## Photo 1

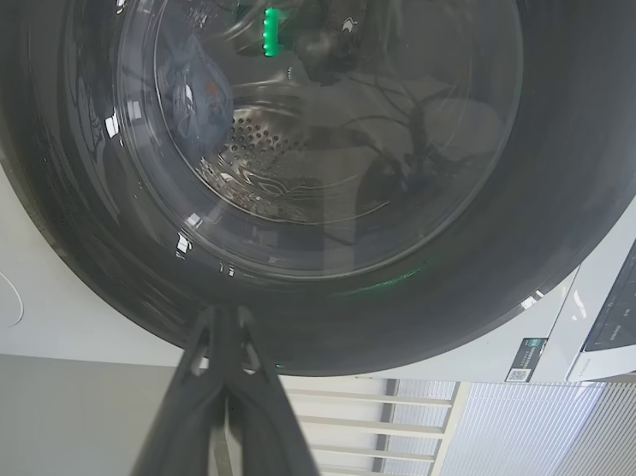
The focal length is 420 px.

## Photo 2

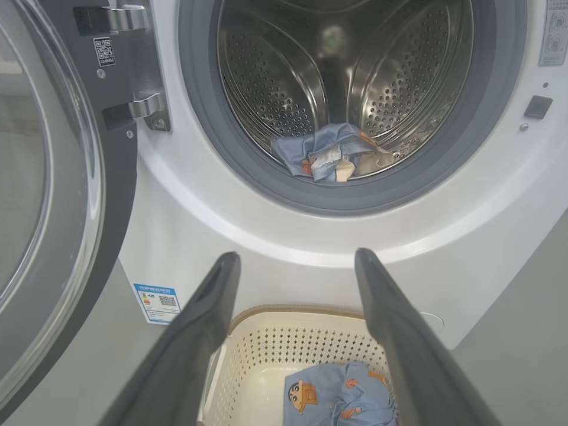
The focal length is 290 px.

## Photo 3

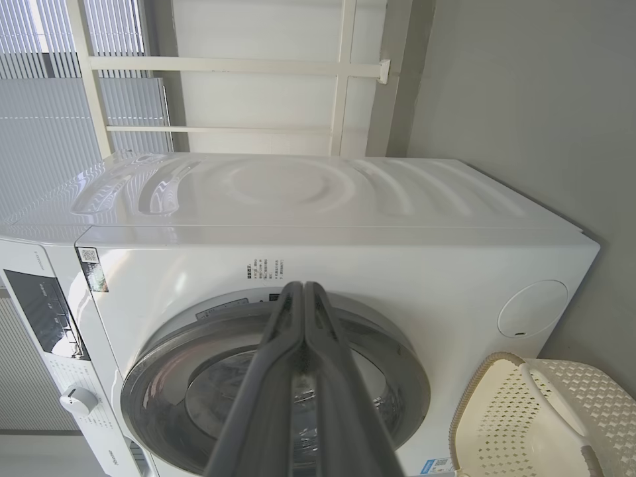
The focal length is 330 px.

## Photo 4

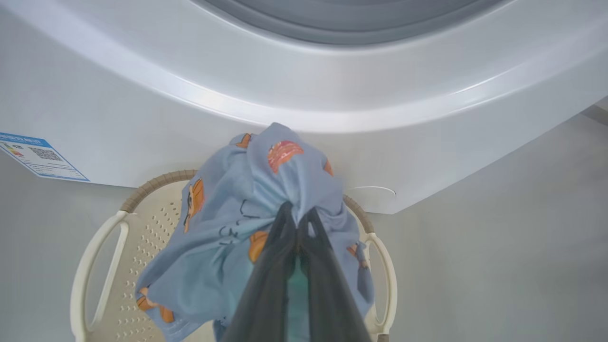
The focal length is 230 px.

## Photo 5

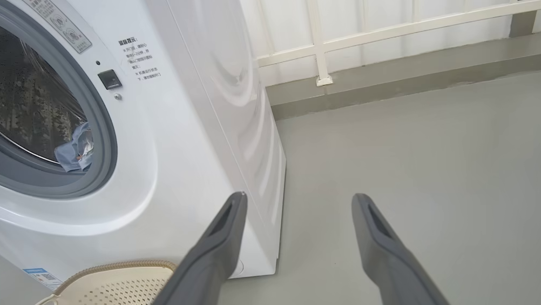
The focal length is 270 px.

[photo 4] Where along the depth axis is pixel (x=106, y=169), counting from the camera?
It's about 0.261 m away.
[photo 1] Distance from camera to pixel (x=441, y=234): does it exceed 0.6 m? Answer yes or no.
no
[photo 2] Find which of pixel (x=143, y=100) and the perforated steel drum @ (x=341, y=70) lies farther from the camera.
My answer is the perforated steel drum @ (x=341, y=70).
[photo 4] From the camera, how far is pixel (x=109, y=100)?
0.177 m or so.
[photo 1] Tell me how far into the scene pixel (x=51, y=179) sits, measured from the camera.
Looks like 0.300 m.
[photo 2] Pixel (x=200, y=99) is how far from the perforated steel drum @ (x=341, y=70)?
I get 0.364 m.
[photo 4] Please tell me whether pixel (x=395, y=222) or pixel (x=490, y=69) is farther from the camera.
Looks like pixel (x=395, y=222).
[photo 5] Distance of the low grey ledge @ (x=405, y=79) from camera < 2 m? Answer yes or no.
yes
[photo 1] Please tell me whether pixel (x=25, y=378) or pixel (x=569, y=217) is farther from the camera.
It would be pixel (x=25, y=378).
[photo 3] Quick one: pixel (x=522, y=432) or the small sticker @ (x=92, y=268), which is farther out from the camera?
Pixel (x=522, y=432) is farther.
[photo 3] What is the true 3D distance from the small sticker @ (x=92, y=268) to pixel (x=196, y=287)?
My estimate is 0.121 m.
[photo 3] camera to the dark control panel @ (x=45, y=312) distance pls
That's 0.378 m.
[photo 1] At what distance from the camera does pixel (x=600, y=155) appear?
Pixel (x=600, y=155) sits about 0.305 m away.
